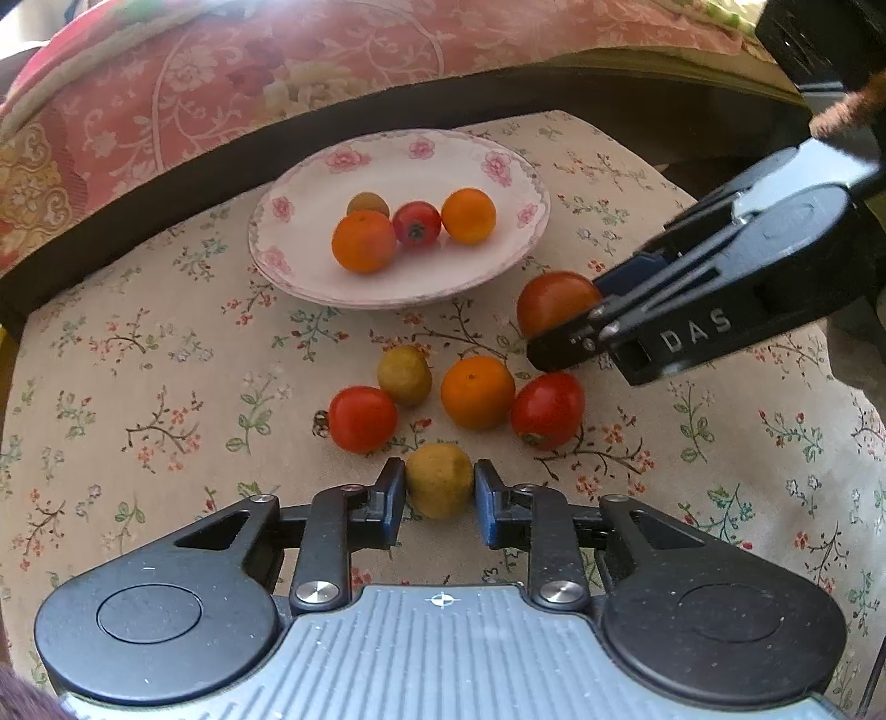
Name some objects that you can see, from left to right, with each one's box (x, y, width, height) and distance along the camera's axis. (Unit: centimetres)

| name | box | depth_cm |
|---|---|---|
| white floral plate | [248, 130, 302, 179] | 24.4 |
| orange fruit | [332, 210, 65, 64] | 20.9 |
| orange fruit | [440, 356, 76, 74] | 16.8 |
| orange fruit | [441, 188, 55, 56] | 22.0 |

